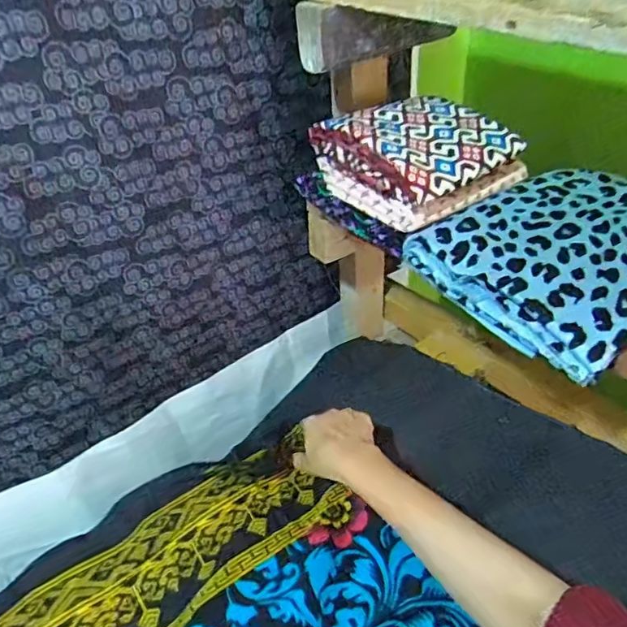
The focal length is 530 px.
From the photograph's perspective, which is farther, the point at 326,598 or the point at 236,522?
the point at 236,522

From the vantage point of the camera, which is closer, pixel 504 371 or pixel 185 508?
pixel 185 508

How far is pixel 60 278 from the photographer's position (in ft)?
1.887

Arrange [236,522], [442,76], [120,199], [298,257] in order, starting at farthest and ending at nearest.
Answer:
[442,76] > [298,257] > [120,199] > [236,522]

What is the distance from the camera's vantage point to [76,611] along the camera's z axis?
18.46 inches

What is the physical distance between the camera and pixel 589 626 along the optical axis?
11.94 inches

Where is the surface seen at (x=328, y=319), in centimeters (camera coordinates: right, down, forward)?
(2.6, 1.3, 89.6)

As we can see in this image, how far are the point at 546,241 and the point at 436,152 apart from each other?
0.463 feet

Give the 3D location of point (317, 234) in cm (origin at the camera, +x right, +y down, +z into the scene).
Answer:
(0.5, -9.3, 65.5)

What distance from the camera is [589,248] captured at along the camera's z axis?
0.488m

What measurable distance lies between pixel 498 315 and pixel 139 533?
40.3 cm

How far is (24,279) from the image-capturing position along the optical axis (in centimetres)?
55.2

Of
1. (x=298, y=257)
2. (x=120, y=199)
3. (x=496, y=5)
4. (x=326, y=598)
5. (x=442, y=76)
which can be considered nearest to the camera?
(x=496, y=5)

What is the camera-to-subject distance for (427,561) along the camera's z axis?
1.387 ft

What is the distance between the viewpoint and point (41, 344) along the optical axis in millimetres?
590

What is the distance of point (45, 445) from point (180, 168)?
0.363m

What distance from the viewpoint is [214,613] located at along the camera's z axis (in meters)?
0.455

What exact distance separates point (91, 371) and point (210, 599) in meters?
0.310

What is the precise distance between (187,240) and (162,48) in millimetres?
200

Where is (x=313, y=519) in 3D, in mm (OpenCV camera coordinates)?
(0, 213, 530)

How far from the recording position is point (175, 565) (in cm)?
49.8

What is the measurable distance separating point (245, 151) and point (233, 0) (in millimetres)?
148

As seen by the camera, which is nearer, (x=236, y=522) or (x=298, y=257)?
(x=236, y=522)
